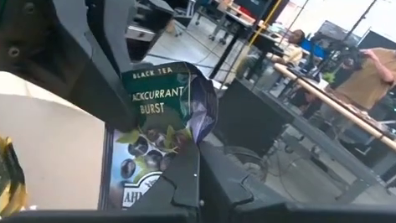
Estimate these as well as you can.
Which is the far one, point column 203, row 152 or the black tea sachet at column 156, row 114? black tea sachet at column 156, row 114
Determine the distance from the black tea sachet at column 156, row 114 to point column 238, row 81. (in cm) 235.9
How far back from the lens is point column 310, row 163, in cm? 322.8
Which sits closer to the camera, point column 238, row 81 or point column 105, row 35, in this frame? point column 105, row 35
